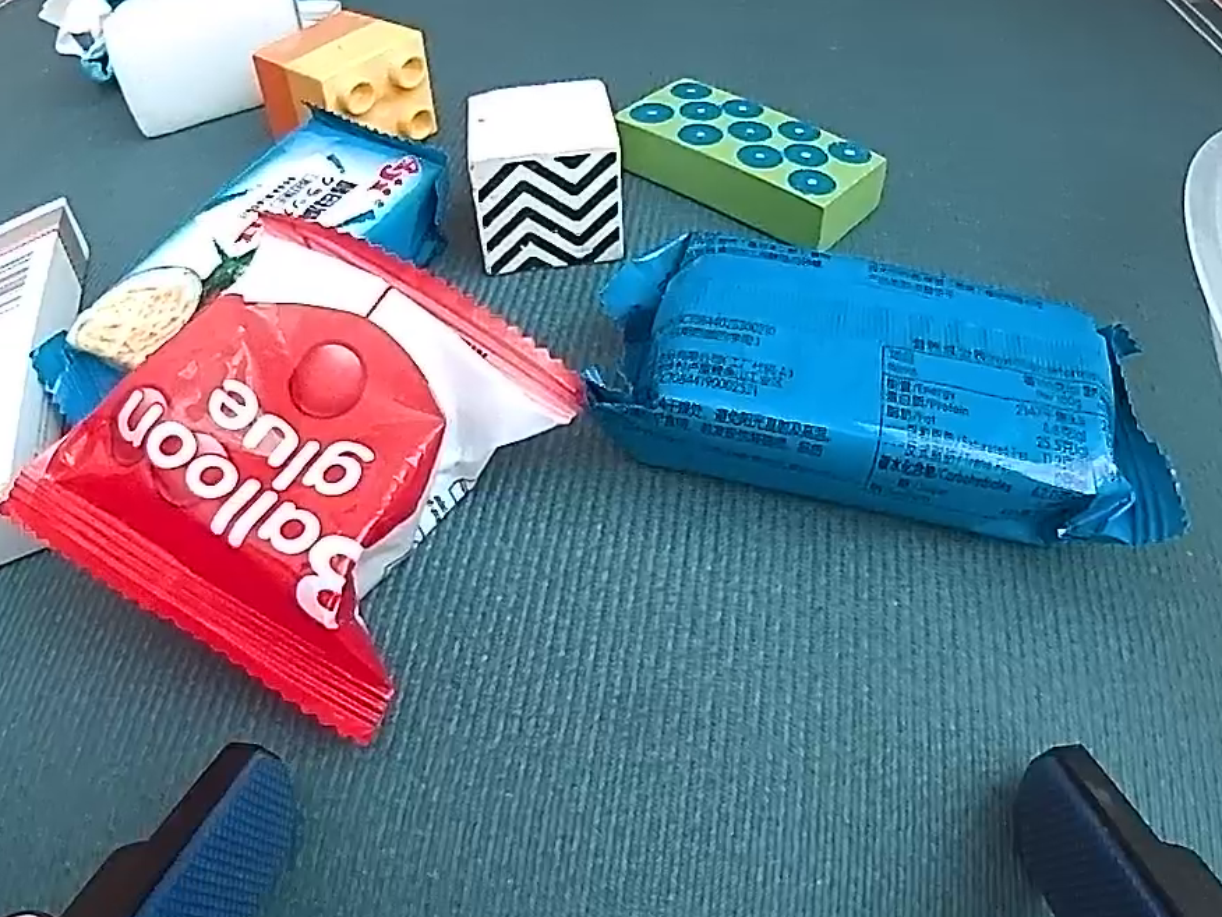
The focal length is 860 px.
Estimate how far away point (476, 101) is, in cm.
16.7
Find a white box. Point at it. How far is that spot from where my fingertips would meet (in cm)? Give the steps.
Where the fingertips would meet: at (662, 735), depth: about 12.9 cm
White box: at (546, 143), depth: about 15.6 cm
Forward = object depth - fingertip depth = 15.6 - 12.9 = 2.7 cm
Right of the fingertips: about -2.2 cm
Down from the fingertips: about -10.5 cm
Total distance = sqrt(forward^2 + right^2 + down^2) = sqrt(2.7^2 + (-2.2)^2 + (-10.5)^2) = 11.1 cm
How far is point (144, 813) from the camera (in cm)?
10.7
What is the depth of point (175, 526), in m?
0.106
